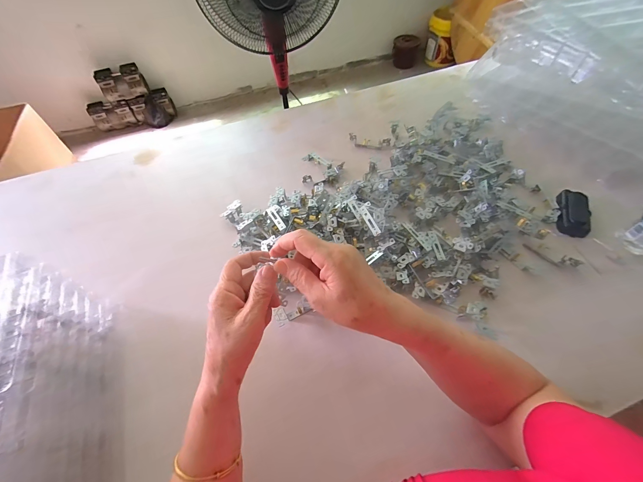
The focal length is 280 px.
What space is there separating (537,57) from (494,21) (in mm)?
145

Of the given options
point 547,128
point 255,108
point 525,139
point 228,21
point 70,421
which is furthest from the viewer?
point 255,108

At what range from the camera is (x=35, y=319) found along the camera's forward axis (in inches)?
14.09

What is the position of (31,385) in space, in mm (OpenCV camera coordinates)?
(-321, 160, 311)

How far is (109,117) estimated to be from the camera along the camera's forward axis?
2.21 metres

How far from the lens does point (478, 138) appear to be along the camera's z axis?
2.283 ft

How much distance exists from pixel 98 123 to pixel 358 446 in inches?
112.31

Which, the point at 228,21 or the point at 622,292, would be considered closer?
the point at 622,292

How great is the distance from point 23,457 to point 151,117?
253.1cm

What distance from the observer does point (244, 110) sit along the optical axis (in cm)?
244.9

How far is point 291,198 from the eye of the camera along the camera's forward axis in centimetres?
61.5

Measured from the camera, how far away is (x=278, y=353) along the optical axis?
44.2 cm

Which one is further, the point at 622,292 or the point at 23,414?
the point at 622,292

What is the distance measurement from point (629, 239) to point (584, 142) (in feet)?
0.79

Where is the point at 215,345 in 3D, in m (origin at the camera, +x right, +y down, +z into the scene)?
(-0.108, 0.107, 0.287)

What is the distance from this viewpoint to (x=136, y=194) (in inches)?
25.89

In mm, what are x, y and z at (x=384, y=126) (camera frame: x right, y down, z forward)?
(172, -311, 761)

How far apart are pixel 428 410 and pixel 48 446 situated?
0.46m

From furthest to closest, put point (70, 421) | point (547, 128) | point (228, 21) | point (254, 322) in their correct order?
point (228, 21) → point (547, 128) → point (70, 421) → point (254, 322)

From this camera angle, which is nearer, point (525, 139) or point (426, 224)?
point (426, 224)

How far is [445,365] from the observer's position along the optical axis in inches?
12.45

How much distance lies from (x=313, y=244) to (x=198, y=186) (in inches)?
21.18

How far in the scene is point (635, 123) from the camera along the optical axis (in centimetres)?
56.4
